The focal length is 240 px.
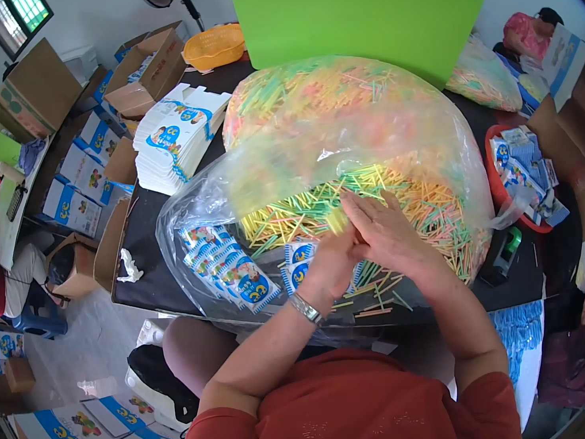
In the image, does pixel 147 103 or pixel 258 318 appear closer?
pixel 258 318

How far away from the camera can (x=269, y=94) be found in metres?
0.447

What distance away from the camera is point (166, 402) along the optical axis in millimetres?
505

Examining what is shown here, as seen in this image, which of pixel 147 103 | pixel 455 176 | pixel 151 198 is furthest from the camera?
pixel 147 103

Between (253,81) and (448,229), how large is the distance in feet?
1.678

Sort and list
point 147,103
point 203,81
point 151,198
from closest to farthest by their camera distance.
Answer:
point 151,198 → point 203,81 → point 147,103

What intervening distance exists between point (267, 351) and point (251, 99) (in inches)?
17.78

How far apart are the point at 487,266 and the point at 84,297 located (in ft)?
5.867

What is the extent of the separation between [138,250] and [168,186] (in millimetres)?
166

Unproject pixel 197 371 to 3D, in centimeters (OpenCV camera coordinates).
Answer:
(-16.6, 26.4, 34.1)

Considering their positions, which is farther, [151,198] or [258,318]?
[151,198]

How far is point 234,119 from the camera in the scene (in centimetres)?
47.1

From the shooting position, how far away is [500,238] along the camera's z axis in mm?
375

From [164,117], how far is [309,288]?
593mm

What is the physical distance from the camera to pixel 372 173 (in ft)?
1.542

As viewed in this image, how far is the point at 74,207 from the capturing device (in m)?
1.001

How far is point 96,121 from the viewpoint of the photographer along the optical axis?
1044 mm

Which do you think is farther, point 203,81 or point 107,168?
point 107,168

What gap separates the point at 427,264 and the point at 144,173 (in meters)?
0.630

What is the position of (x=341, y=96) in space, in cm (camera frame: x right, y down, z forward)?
(9.8, -24.5, 43.4)

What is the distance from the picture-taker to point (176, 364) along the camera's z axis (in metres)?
0.339

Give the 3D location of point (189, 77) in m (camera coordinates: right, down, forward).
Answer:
(-0.362, -0.511, 0.702)

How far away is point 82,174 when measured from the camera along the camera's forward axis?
3.377ft
